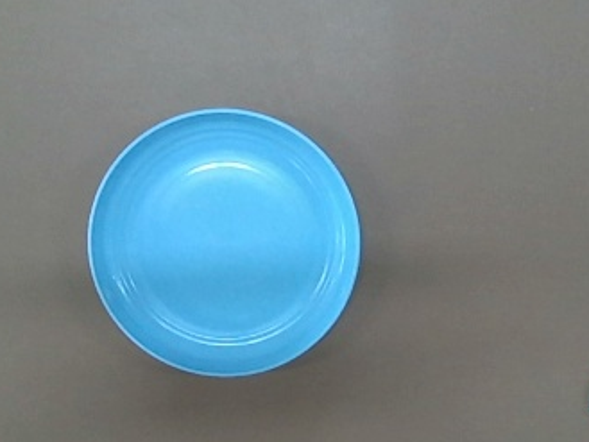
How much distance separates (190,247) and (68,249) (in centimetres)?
9.3

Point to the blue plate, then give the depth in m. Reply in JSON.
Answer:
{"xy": [226, 246], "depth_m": 0.522}

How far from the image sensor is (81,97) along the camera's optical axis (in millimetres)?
508

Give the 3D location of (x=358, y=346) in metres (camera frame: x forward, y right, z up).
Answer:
(0.542, 0.050, -0.098)

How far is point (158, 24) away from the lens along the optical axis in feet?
1.655

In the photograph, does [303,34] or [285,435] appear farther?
[285,435]

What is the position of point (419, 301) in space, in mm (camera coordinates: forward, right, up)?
(540, 97, -63)

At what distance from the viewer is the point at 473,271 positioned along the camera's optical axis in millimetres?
539

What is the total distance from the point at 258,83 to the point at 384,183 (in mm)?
119

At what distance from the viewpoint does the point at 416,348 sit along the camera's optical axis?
1.785 ft

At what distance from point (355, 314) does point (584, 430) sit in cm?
21.3

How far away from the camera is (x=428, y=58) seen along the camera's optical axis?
0.517 m

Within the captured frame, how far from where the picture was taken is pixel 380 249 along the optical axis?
533mm

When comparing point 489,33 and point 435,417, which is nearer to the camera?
point 489,33

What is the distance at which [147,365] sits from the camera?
0.536 meters

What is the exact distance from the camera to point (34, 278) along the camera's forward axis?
1.718 ft

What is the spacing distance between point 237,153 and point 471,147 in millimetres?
175
